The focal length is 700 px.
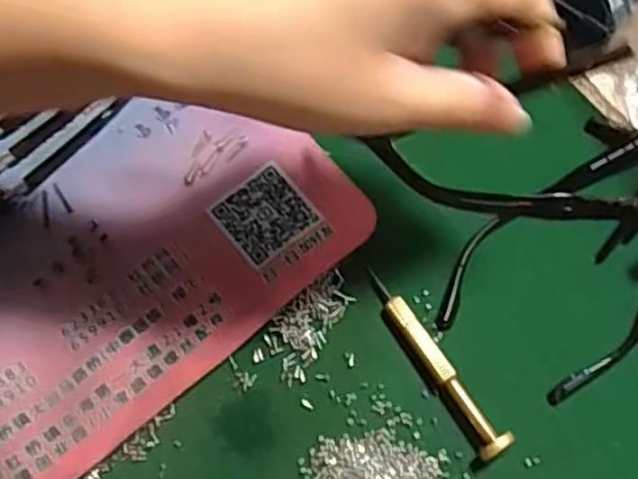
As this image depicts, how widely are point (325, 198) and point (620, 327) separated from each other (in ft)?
0.458

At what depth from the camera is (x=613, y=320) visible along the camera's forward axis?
297mm

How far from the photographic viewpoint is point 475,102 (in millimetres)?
225

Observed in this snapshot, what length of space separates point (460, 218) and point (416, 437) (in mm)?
97

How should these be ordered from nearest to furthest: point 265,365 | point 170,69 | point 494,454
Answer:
point 170,69
point 494,454
point 265,365

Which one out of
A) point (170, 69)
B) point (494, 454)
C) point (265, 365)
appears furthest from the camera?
point (265, 365)

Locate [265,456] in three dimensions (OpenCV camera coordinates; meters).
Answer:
(-0.022, 0.090, 0.292)

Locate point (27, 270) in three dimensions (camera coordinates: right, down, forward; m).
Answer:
(-0.130, 0.014, 0.319)

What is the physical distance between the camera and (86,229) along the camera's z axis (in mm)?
323

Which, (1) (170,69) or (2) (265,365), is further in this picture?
(2) (265,365)

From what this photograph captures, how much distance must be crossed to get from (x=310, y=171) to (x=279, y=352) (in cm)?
8.3

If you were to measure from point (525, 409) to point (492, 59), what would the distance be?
0.148 meters

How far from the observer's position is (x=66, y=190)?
32.9 centimetres

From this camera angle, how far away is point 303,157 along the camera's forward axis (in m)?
0.323

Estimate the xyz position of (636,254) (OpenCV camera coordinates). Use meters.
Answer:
(0.138, 0.007, 0.301)

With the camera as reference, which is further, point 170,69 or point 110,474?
point 110,474

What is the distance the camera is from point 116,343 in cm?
30.7

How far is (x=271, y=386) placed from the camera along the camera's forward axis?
0.299m

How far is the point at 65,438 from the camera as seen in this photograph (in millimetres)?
296

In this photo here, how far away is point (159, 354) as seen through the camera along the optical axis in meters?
0.305

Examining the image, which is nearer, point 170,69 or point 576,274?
point 170,69

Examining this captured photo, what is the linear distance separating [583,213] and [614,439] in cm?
9.7

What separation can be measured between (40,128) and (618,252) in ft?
0.887
